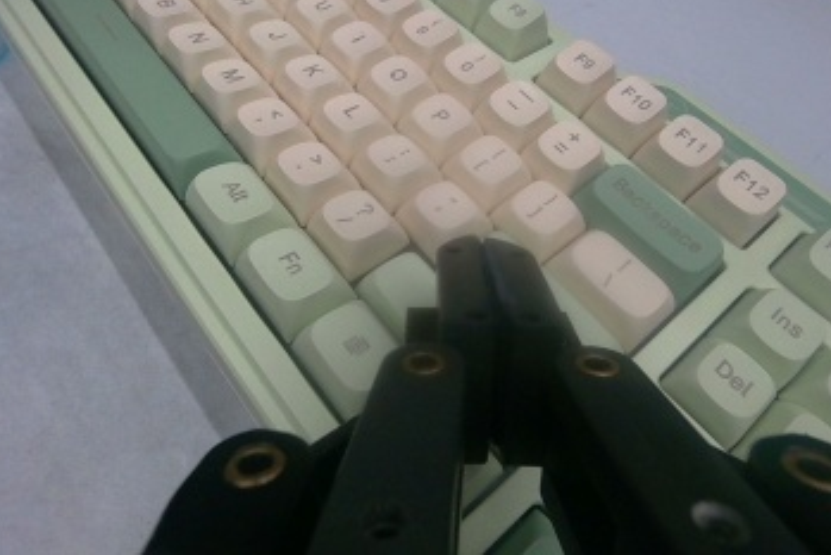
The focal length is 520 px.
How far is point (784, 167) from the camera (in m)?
0.148
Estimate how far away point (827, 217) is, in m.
0.137
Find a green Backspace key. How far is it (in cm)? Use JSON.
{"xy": [653, 227], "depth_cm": 12.2}
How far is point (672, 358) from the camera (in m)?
0.113
